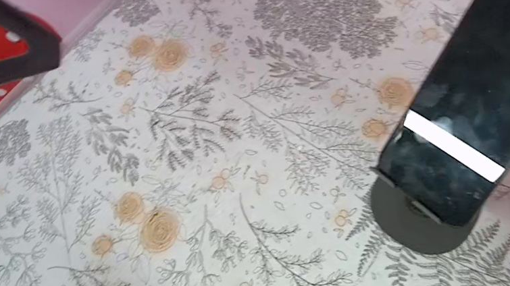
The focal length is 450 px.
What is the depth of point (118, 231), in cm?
41.9
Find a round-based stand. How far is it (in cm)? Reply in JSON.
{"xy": [406, 231], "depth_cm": 36.1}
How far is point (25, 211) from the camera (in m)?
0.452
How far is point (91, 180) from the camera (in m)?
0.449
